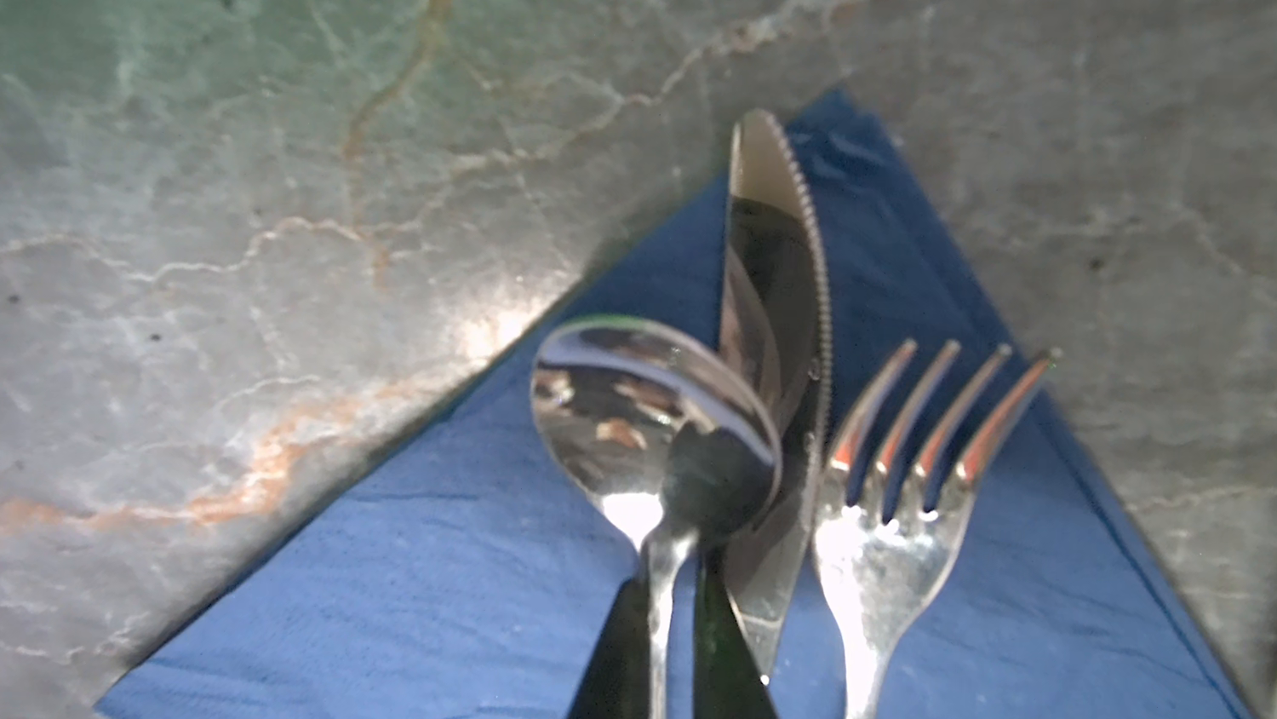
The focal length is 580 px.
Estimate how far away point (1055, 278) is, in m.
0.073
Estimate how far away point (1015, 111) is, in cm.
6.6
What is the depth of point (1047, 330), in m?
0.076
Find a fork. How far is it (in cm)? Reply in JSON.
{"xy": [884, 556], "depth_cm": 8.7}
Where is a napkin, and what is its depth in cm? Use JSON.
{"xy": [374, 681], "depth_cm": 12.3}
